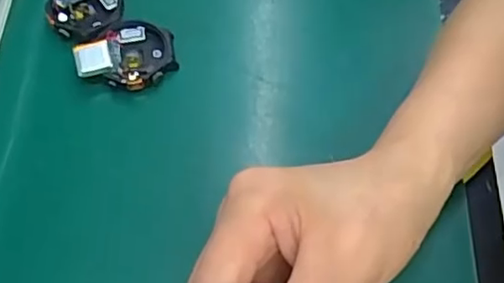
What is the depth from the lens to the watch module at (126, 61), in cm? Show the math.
Edges: (72, 56), (175, 56)
Actual span across the line of sight: about 6.4 cm
Span in pixels = 175 - 72 = 103 px
Focal length: about 600 px
Distance from the camera = focal length * actual span / span in pixels = 600 * 6.4 / 103 = 37.3 cm
